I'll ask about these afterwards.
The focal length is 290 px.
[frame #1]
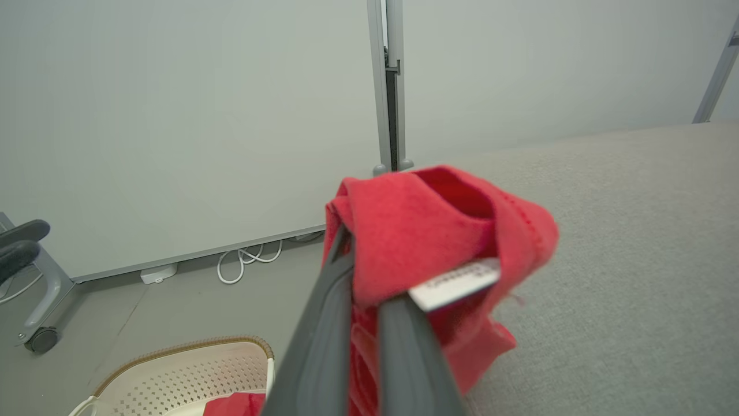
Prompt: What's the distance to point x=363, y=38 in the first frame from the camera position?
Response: About 625 mm.

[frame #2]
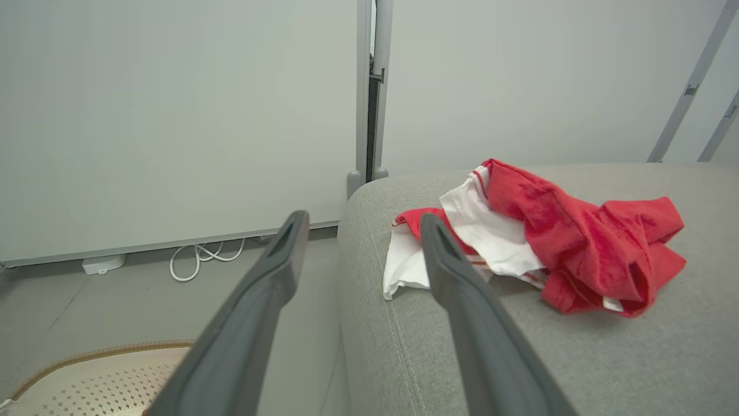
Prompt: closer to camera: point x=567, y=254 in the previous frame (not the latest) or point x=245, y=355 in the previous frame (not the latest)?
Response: Point x=567, y=254 in the previous frame (not the latest).

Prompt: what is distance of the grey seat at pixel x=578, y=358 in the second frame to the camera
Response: About 213 mm.

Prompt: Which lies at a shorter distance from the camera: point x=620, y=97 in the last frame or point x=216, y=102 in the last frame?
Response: Point x=216, y=102 in the last frame.

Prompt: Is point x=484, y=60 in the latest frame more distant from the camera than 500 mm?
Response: Yes.

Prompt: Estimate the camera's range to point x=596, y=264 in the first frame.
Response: About 258 mm.

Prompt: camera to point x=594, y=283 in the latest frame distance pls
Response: About 207 mm.

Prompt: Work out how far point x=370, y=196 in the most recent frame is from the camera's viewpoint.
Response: About 467 mm.

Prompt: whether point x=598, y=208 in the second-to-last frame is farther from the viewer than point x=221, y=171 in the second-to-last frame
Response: No.

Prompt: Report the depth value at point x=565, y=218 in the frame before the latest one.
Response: About 319 mm.

